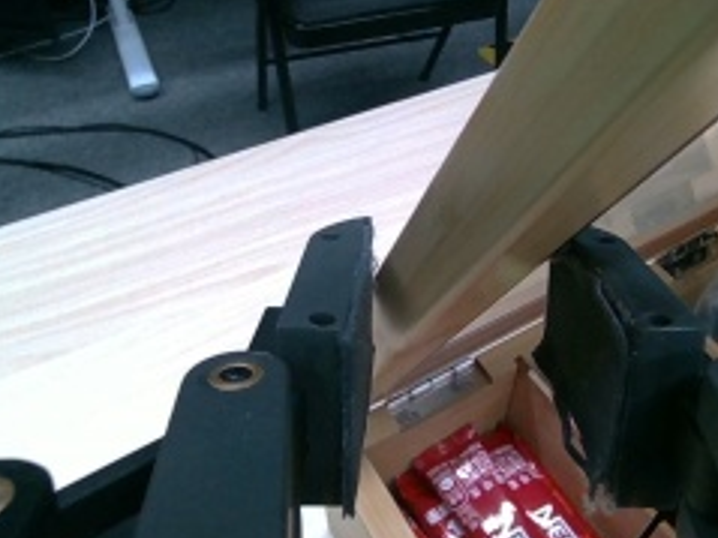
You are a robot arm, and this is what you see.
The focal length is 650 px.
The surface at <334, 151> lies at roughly 17.9 in from the camera.
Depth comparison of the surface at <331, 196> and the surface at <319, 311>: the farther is the surface at <331, 196>.
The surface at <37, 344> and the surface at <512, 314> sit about 9.7 in from each other.
